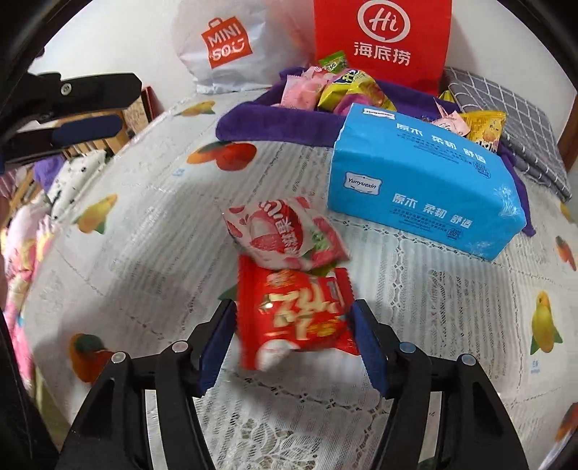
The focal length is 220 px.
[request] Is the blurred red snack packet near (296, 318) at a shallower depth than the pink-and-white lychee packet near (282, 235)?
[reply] yes
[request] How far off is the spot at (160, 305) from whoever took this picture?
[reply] about 5.1 inches
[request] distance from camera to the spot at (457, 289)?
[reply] about 5.0 inches
